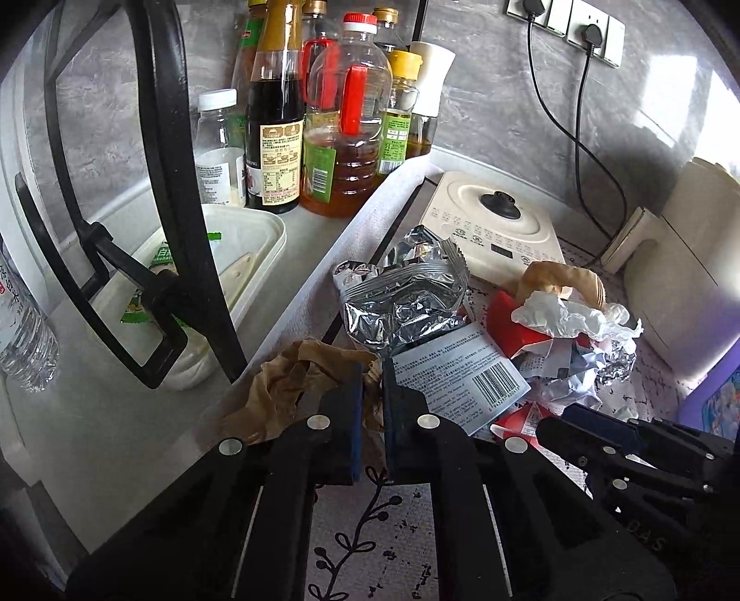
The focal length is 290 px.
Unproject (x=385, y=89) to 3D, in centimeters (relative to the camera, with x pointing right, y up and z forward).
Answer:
(1.5, 19.6, 21.8)

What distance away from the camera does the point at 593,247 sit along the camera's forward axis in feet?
1.169

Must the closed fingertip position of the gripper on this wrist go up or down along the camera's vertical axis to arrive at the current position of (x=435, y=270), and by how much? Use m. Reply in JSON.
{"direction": "up", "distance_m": 0.050}

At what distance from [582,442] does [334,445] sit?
112mm

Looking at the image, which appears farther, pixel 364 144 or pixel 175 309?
pixel 364 144

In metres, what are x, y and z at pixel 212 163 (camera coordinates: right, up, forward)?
(-0.155, 0.132, 0.228)

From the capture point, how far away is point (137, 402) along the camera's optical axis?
0.127 meters

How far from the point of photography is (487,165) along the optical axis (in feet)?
1.240

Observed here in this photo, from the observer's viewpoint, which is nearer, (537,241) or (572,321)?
(572,321)

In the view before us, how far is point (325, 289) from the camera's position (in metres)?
0.196

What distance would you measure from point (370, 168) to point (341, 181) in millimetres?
36

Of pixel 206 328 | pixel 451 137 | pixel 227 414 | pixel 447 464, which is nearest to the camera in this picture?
pixel 447 464

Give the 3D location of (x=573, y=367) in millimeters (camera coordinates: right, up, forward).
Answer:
(134, -47, 148)

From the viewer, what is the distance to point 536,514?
4.0cm

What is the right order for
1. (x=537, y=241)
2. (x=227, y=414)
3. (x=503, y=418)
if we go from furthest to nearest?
(x=537, y=241) > (x=503, y=418) > (x=227, y=414)

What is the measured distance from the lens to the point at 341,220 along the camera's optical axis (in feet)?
0.969

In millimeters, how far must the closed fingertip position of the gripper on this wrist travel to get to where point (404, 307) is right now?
52

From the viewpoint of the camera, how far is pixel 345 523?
0.365 feet

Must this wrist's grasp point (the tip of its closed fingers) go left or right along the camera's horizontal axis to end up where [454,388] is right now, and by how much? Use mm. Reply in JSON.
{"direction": "right", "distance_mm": 49}

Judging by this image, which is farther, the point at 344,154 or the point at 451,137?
the point at 451,137

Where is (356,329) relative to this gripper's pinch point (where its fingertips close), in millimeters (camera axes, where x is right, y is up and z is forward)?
(-7, 15, 39)

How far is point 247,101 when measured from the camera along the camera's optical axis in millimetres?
204

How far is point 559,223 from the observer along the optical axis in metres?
0.365

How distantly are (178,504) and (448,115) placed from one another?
473mm

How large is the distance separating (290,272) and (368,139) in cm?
14.8

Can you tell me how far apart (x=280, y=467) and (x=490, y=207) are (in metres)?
0.340

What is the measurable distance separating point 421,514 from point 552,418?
0.281ft
